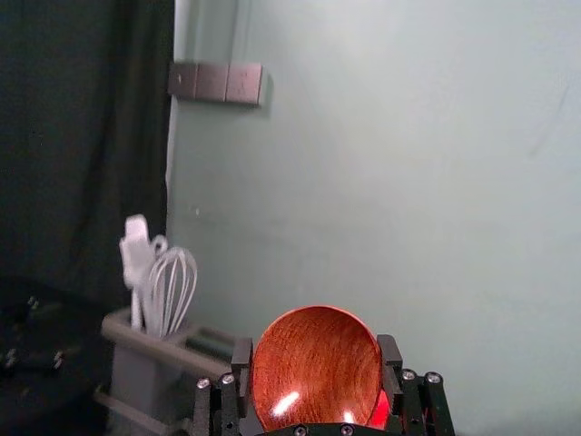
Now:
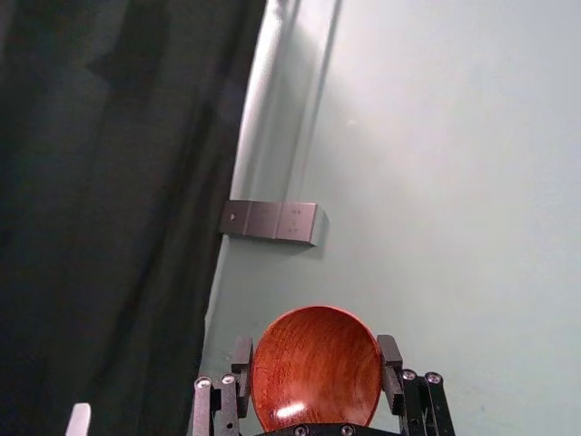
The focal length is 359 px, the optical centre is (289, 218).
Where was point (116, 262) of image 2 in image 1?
[74, 126]
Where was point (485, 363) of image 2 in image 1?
[392, 193]
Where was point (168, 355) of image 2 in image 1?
[137, 208]
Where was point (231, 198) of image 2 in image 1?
[176, 59]
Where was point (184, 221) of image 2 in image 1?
[132, 83]
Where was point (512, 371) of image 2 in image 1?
[409, 197]
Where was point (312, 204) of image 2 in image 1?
[258, 66]
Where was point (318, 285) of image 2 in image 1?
[265, 141]
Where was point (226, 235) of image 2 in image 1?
[174, 96]
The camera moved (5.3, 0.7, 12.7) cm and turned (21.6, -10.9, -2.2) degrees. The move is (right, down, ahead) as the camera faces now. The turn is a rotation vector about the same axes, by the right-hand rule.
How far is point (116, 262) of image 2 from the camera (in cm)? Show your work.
Same point in image 1: (74, 126)
Lens distortion: small
With the camera's turn undone = (74, 126) rotated by (-21.6, 10.9, 2.2) degrees = (163, 260)
Shift in x = 163 - 116 = 47 px
Pixels from centre = 163 - 289 = -126 px
Depth = (focal length * move right - pixels from centre * move ahead) / shift = (359 * 5.3 - (-126) * 12.7) / 47 = (1902.7 - (-1600.2)) / 47 = 3502.9 / 47 = 74.5 cm
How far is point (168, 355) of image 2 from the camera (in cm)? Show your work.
Same point in image 1: (137, 208)
Lens distortion: small
With the camera's turn undone = (137, 208) rotated by (-21.6, 10.9, 2.2) degrees = (205, 341)
Shift in x = 205 - 168 = 37 px
Pixels from centre = 205 - 289 = -84 px
Depth = (focal length * move right - pixels from centre * move ahead) / shift = (359 * 5.3 - (-84) * 12.7) / 37 = (1902.7 - (-1066.8)) / 37 = 2969.5 / 37 = 80.3 cm
